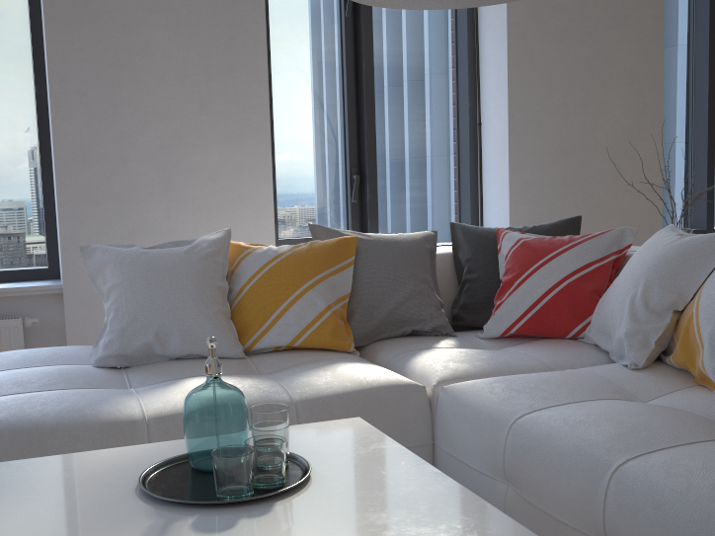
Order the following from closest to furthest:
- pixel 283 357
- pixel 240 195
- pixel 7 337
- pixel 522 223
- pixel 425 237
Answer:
pixel 283 357, pixel 425 237, pixel 7 337, pixel 240 195, pixel 522 223

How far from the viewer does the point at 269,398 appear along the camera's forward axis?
2464 millimetres

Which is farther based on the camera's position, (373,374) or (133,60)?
(133,60)

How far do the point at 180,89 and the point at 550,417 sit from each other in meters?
2.60

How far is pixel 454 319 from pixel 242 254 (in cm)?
88

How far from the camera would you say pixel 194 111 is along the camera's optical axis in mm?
4096

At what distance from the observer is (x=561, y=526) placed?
196 cm

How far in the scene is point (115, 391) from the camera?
2.54m

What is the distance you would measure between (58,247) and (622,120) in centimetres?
309

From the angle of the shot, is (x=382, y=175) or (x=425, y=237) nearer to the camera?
(x=425, y=237)

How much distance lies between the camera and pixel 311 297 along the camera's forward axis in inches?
120

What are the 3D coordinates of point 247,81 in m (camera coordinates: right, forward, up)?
(-0.52, 4.17, 0.88)

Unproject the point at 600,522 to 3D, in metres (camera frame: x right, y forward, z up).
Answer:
(0.51, 1.83, -0.53)

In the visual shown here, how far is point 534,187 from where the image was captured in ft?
15.6

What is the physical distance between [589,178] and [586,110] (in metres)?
0.37

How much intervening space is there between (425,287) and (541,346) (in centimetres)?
52

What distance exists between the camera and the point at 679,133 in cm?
564

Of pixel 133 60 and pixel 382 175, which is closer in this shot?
pixel 133 60

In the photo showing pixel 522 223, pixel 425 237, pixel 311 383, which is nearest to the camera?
pixel 311 383

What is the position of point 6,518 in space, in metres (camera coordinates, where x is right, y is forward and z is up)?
(-0.61, 1.50, -0.43)

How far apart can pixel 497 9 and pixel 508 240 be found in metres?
1.86

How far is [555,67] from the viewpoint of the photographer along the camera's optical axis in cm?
475

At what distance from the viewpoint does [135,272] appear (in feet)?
9.77
